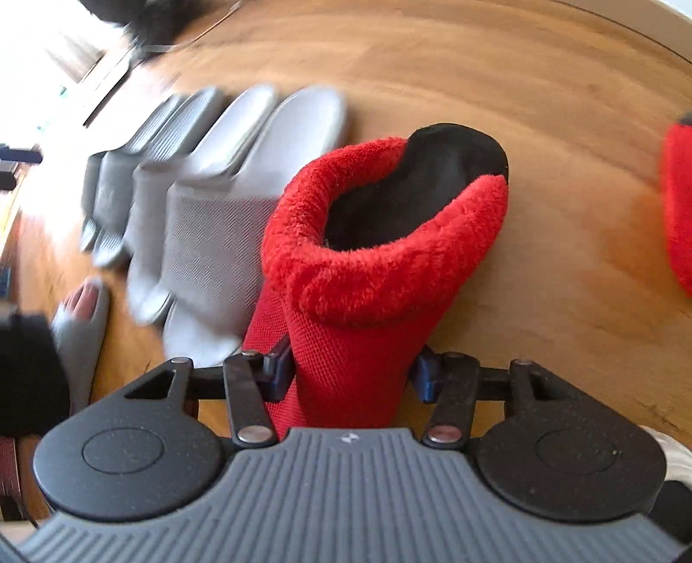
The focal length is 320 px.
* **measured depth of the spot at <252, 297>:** 166 mm.
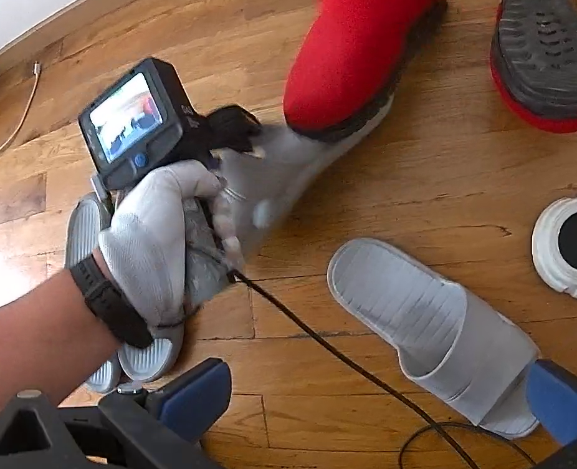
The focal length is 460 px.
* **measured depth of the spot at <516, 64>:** 335 mm.
